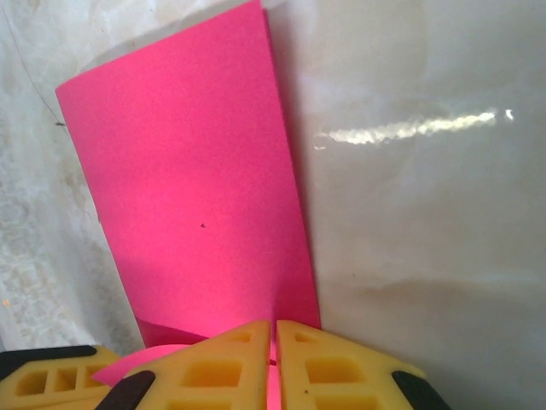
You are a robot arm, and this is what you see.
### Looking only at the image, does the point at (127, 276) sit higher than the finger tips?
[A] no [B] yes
[B]

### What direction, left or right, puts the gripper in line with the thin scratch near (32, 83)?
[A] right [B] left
[B]

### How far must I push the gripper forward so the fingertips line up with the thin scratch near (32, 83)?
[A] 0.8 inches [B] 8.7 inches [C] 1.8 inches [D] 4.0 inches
[D]

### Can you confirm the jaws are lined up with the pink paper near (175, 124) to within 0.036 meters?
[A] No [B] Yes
[A]

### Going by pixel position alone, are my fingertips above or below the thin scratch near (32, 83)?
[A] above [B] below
[B]

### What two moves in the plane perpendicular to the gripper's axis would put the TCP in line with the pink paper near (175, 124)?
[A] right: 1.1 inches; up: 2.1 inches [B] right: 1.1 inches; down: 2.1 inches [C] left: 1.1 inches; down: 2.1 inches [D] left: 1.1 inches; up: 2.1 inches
[D]

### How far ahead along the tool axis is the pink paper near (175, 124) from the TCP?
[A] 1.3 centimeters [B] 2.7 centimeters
[B]

